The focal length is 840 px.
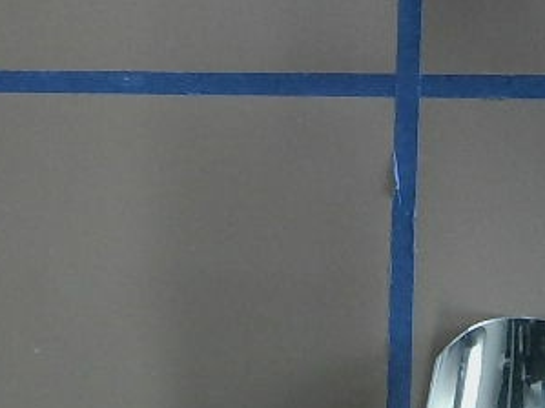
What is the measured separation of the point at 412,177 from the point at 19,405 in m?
0.197

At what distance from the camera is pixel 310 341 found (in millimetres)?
356

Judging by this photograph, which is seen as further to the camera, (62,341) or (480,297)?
(62,341)

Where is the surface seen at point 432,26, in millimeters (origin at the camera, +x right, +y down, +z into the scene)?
(67, -74, 344)

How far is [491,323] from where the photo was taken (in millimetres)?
334

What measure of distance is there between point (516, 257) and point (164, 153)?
0.155 meters

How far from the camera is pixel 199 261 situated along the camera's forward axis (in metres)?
0.367

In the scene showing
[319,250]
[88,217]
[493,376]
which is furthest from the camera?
[88,217]

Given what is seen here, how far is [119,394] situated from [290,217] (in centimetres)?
10.6

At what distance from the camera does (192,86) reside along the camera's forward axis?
36.8 centimetres

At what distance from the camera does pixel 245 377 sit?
0.363 meters

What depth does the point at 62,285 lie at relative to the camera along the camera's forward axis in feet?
1.250

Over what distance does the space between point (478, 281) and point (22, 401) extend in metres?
0.203

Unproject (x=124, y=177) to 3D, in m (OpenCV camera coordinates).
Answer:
(-0.064, -0.012, 0.375)

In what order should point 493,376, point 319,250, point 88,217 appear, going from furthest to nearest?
1. point 88,217
2. point 319,250
3. point 493,376

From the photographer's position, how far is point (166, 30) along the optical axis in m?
0.370

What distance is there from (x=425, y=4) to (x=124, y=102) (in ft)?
0.450

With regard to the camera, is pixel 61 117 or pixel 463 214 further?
pixel 61 117

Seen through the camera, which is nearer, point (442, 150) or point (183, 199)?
point (442, 150)

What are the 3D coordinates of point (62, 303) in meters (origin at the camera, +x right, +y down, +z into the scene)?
(-0.090, 0.042, 0.381)

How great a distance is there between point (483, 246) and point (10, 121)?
0.215 metres

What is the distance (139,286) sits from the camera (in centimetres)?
37.3

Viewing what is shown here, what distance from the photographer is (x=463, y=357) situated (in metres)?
0.332
